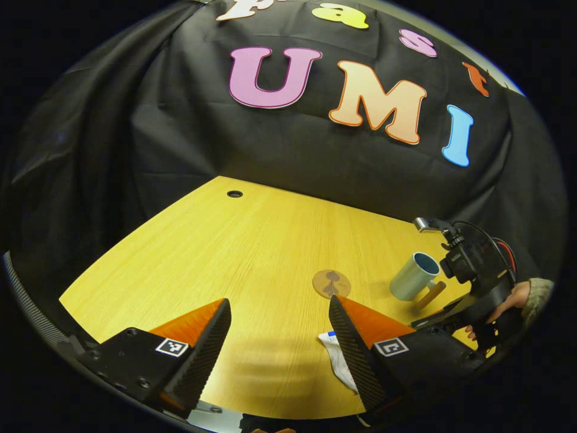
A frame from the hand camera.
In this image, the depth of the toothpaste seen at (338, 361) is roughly 19.4 centimeters.
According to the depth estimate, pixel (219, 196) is 57.6 centimeters from the camera.
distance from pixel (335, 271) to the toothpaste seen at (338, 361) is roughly 22.0 centimeters
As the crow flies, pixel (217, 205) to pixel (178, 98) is 48.8 centimeters.
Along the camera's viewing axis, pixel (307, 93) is 50.0 centimeters out.
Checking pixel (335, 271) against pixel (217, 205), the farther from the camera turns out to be pixel (217, 205).
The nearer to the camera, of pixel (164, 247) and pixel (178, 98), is pixel (164, 247).
